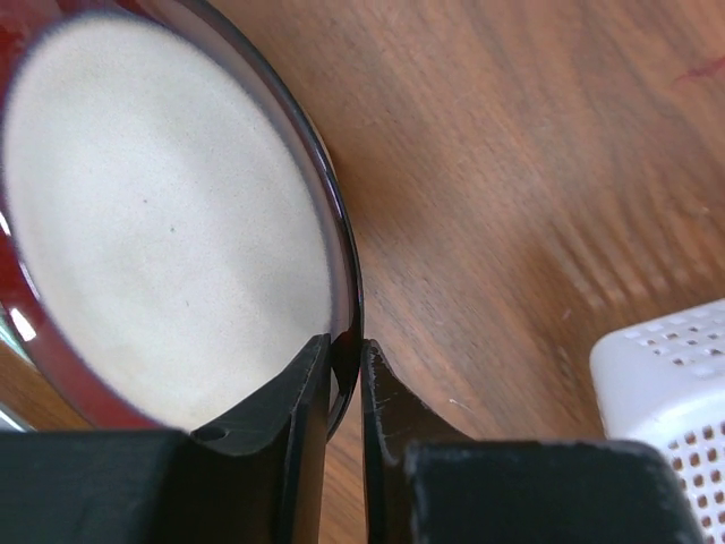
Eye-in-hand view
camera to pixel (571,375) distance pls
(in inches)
Roughly 9.4 in.

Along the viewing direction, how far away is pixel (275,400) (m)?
Roughly 0.091 m.

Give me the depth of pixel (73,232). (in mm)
Roughly 202 mm.

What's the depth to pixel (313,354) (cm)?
Roughly 12.4 cm.

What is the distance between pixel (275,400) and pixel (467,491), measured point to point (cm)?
Roughly 6.6 cm.

